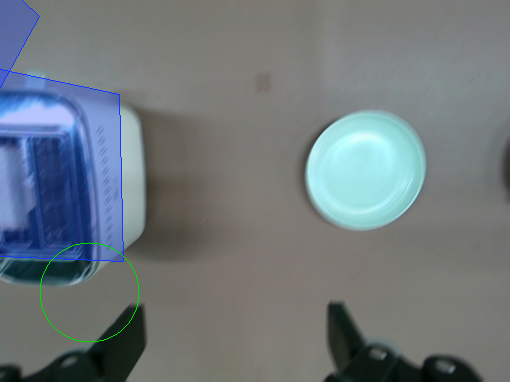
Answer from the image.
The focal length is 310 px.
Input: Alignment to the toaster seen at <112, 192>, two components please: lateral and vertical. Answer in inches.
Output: The offset is 7.5 in to the left and 1.7 in up.
